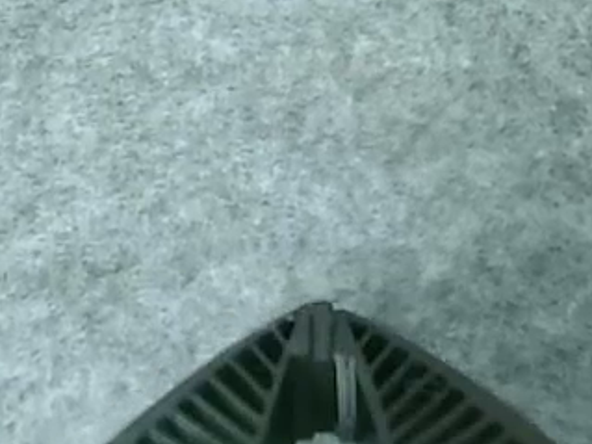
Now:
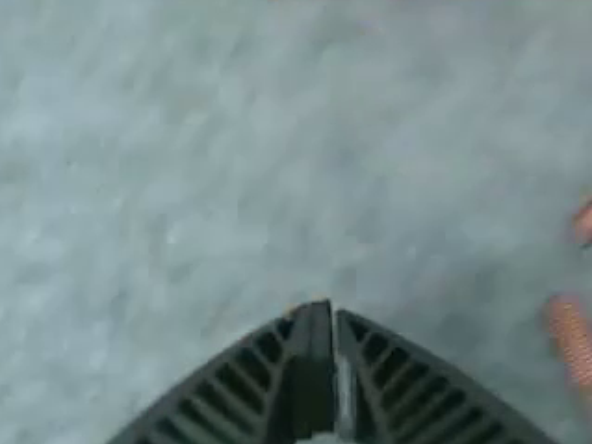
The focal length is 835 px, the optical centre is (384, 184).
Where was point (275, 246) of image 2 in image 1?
[477, 68]
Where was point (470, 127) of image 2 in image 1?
out of view
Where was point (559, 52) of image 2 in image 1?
out of view
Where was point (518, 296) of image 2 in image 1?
out of view
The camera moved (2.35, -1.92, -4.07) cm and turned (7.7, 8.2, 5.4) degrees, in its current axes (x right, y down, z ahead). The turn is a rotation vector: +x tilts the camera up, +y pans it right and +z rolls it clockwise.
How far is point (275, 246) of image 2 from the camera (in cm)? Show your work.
In image 1: (477, 68)
Lens distortion: small
With the camera's turn undone = (477, 68) rotated by (-7.7, -8.2, -5.4) degrees = (351, 179)
Parallax in x = 351 - 275 = 76 px
Pixels from centre = 351 - 384 = -33 px
Depth = (focal length * move right - pixels from centre * move ahead) / parallax = (835 * 2.35 - (-33) * (-4.07)) / 76 = (1962.25 - 134.31) / 76 = 1827.94 / 76 = 24.1 cm
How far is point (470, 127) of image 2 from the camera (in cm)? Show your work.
In image 1: out of view, so can't triangulate
Depth: about 27.5 cm
